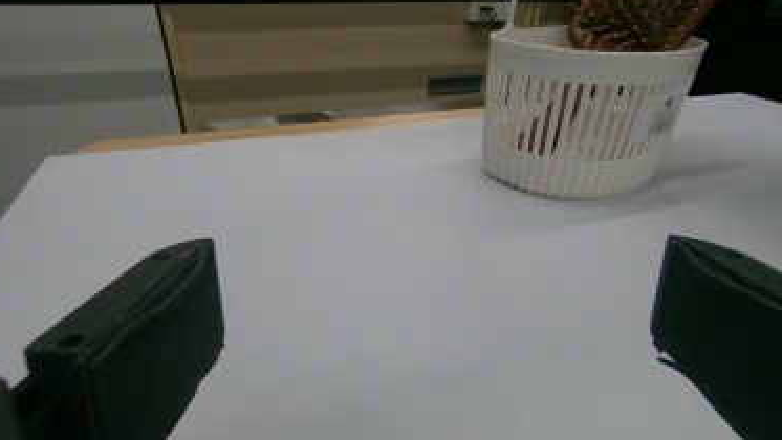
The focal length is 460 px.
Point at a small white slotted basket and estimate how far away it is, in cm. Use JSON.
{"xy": [583, 105], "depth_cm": 28.7}
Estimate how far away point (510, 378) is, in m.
0.185
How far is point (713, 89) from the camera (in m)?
1.068
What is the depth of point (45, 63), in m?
1.133
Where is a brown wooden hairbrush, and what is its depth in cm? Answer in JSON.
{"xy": [638, 13], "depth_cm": 32.5}
